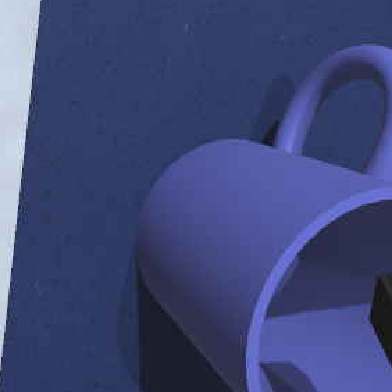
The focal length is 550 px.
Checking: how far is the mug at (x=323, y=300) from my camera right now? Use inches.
7.9 in

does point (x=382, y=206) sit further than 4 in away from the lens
yes

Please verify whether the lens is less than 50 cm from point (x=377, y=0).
yes

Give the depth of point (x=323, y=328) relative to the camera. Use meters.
0.194 m

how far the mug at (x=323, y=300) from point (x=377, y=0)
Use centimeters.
11.5 cm

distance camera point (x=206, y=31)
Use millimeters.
187 mm

